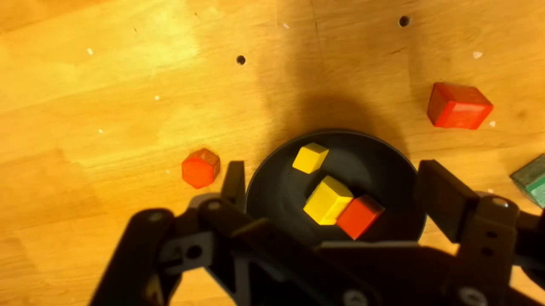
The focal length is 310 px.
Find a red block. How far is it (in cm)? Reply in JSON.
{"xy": [357, 218], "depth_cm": 31.7}
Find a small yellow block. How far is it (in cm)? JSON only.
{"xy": [310, 160], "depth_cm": 31.3}
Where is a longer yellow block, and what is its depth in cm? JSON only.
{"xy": [326, 203], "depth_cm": 31.8}
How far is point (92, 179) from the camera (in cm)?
38.5
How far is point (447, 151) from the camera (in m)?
0.326
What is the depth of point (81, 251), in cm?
42.6
